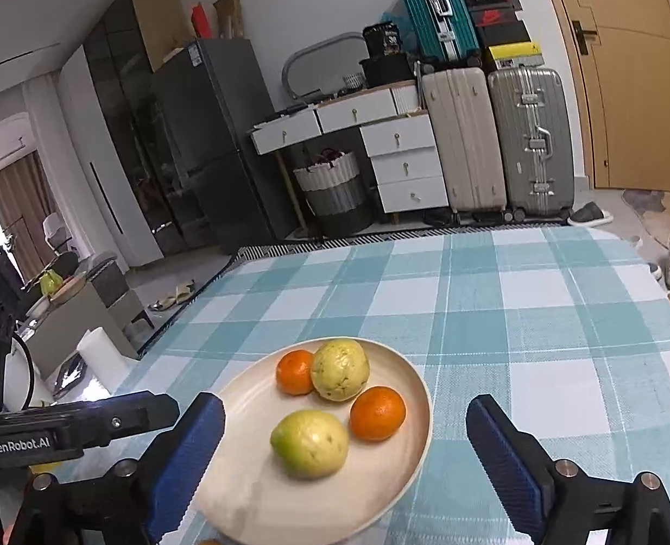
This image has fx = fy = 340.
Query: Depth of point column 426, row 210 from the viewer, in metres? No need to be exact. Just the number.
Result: 2.01
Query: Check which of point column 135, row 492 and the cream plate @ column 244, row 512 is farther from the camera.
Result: cream plate @ column 244, row 512
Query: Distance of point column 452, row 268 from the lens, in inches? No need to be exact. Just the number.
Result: 17
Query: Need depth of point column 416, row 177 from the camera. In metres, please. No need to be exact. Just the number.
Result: 1.87
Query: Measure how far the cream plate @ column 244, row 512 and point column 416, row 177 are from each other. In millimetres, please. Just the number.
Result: 1905
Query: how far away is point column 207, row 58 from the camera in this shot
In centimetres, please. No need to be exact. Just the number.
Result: 174
